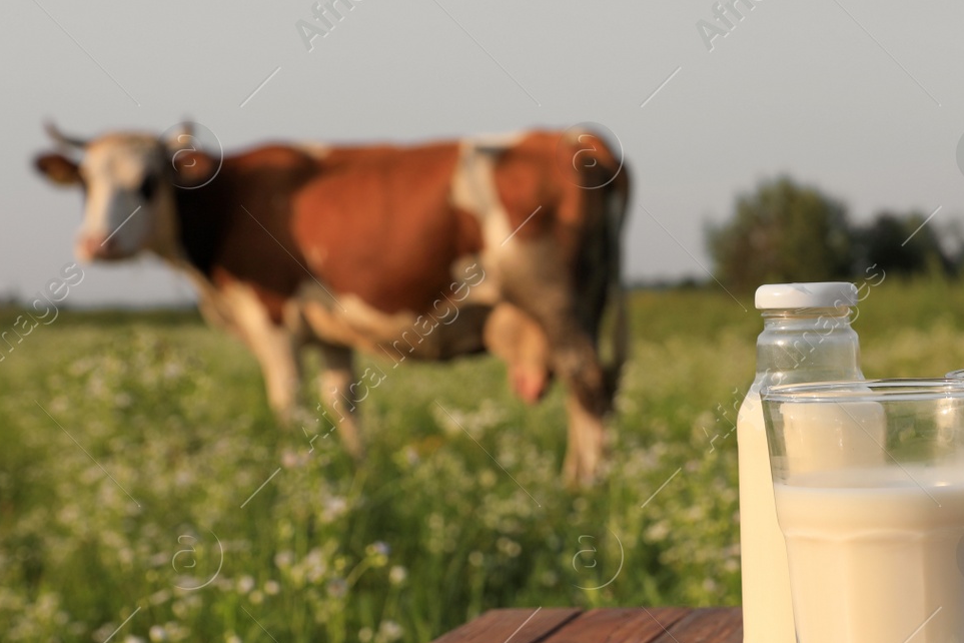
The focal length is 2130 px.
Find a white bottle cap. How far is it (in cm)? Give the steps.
Location: (806, 294)
Endpoints: (757, 296), (856, 293)
Apparent span = √((856 - 757)² + (296 - 293)²) = 99 px
Physical span ≈ 4.0 cm
Distance from the camera = focal length × physical span / apparent span = 2130 × 4.0 / 99 = 86.1 cm
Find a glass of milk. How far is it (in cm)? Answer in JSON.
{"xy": [888, 550], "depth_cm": 81.4}
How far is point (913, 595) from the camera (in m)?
0.812
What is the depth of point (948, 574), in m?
0.816
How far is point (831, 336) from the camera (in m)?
0.876
